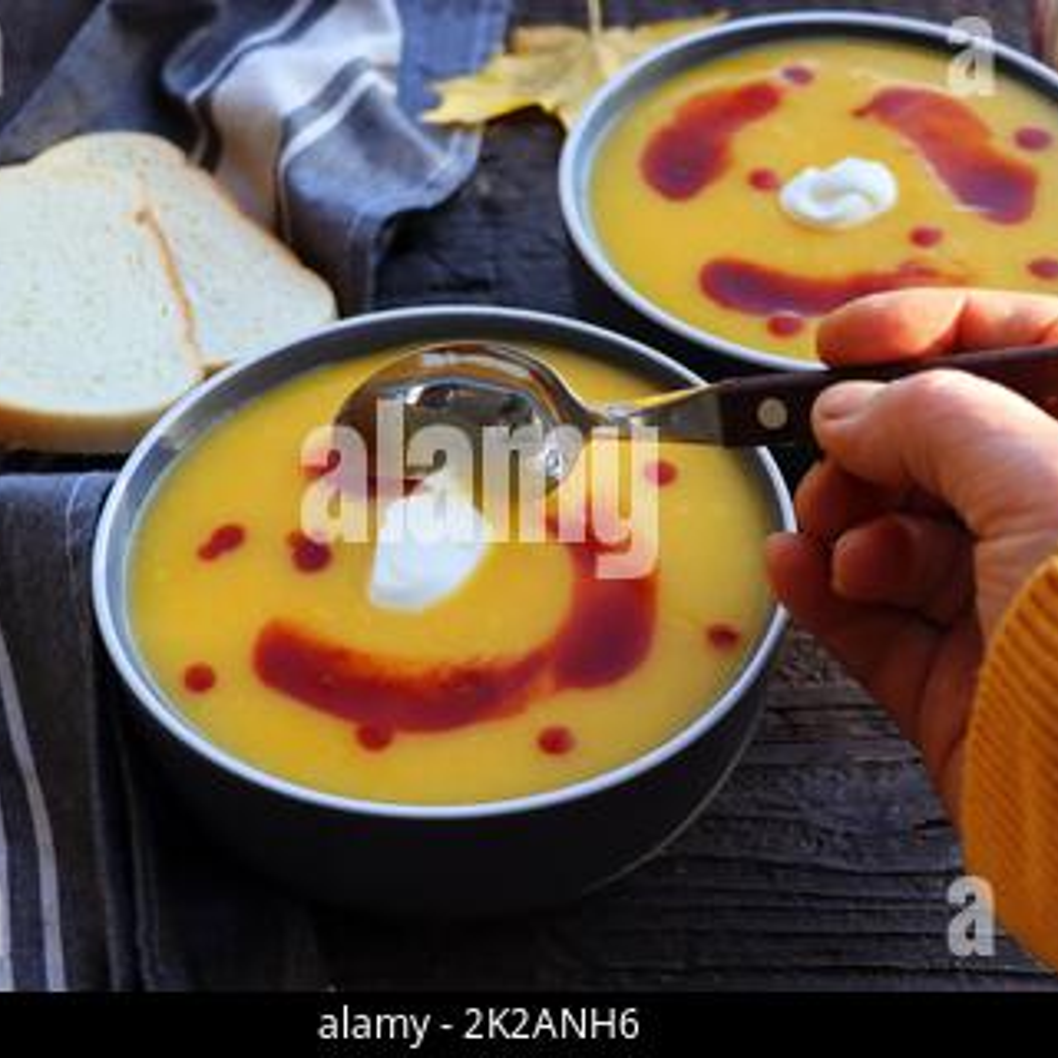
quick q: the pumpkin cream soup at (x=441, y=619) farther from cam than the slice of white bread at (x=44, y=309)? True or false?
false
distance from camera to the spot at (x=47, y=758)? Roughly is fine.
about 725 mm
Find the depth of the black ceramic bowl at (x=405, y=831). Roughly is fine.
about 663 mm
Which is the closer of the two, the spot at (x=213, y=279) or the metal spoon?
the metal spoon
